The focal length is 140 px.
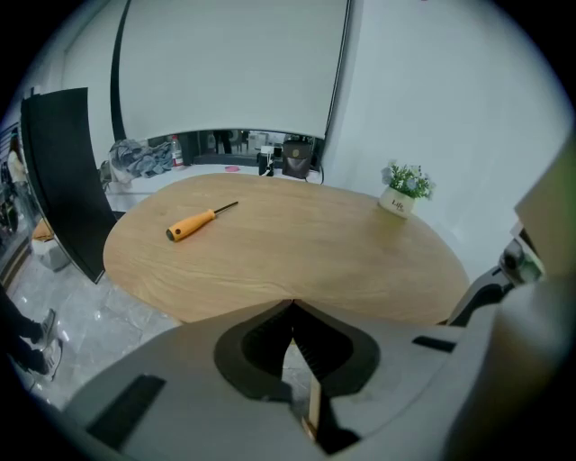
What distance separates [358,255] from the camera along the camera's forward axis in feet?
0.739

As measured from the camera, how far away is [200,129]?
2.016ft

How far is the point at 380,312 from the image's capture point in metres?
0.143

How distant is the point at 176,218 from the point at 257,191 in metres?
0.222

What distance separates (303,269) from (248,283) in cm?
7.7

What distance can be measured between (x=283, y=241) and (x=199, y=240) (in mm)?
141

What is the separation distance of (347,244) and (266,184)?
32.1 centimetres

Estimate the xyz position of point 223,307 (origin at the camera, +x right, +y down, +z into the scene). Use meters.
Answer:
(-0.073, 0.085, 0.131)

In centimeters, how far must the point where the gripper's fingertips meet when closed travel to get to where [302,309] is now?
1.9

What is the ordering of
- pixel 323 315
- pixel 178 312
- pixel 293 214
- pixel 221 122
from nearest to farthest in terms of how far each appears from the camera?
1. pixel 323 315
2. pixel 178 312
3. pixel 293 214
4. pixel 221 122

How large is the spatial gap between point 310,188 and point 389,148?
470 mm

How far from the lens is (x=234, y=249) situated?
0.199m

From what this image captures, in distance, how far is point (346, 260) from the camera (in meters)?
0.212

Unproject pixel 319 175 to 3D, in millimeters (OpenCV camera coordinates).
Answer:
(177, -328, 753)

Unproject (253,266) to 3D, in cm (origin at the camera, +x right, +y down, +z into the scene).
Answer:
(-5.0, 4.9, 18.2)

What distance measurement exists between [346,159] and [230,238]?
594mm

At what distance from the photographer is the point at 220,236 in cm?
21.8

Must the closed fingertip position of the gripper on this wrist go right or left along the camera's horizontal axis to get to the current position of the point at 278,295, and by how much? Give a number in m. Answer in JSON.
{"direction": "left", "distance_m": 0.021}

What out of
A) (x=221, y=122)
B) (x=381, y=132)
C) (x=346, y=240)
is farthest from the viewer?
(x=221, y=122)

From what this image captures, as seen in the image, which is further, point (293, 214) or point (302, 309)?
point (293, 214)

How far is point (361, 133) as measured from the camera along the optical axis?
47.8cm

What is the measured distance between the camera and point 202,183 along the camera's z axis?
392 mm

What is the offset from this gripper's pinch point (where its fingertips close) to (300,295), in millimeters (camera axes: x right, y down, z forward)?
(5, 26, 47)

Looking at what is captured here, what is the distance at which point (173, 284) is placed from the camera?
0.447ft

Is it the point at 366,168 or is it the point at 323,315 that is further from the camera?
the point at 366,168

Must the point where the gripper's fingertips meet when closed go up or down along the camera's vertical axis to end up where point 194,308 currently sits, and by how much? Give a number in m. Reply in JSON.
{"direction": "down", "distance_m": 0.034}

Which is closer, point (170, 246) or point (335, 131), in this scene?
point (170, 246)
